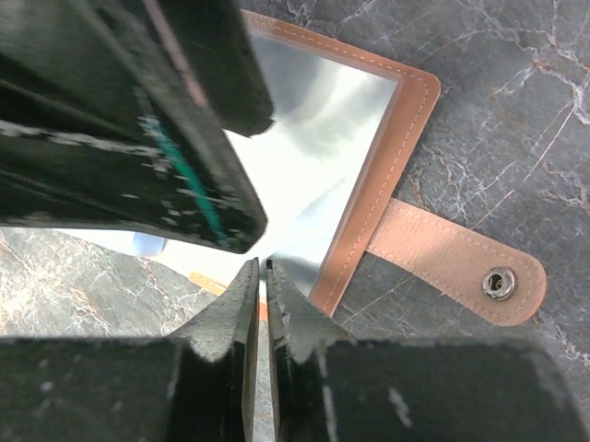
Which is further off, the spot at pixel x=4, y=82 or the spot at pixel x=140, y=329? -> the spot at pixel x=140, y=329
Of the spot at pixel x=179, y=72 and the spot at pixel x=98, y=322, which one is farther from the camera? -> the spot at pixel x=98, y=322
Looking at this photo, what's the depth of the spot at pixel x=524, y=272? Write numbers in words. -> fourteen centimetres
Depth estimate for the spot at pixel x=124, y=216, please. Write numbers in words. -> eight centimetres
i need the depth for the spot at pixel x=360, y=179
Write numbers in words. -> fourteen centimetres
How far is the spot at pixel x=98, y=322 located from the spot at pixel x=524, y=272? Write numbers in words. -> eighteen centimetres
